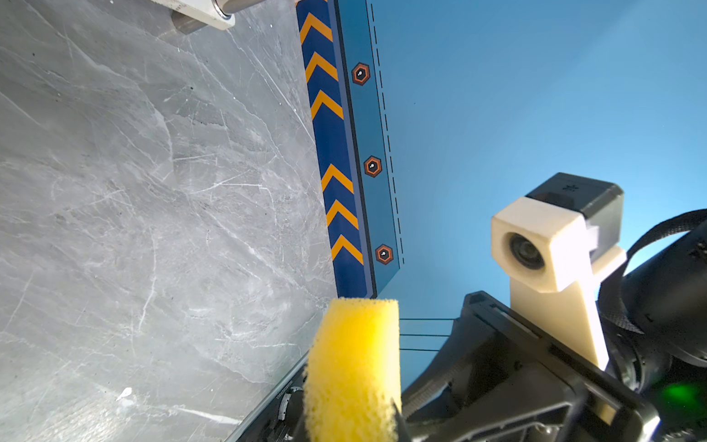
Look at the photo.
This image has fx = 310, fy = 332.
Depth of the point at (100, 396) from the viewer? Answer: 10 in
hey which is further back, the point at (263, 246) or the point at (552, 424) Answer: the point at (263, 246)
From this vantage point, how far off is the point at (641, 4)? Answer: 21 in
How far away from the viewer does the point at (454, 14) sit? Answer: 25 in
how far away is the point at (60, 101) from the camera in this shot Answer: 10 in
